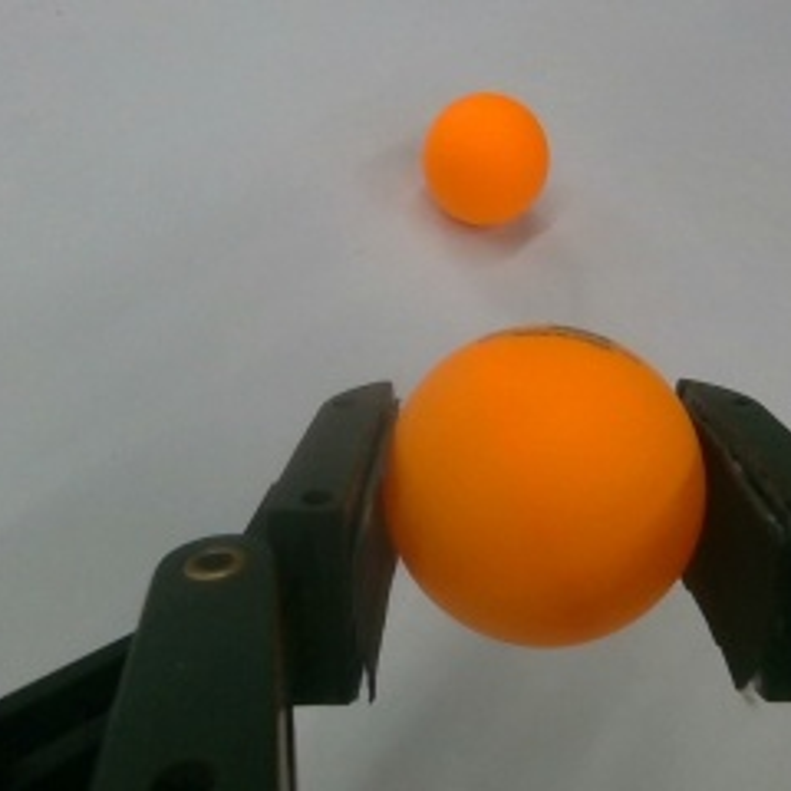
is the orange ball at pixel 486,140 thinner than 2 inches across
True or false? True
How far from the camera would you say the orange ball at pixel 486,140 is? Looks like 8.3 inches.
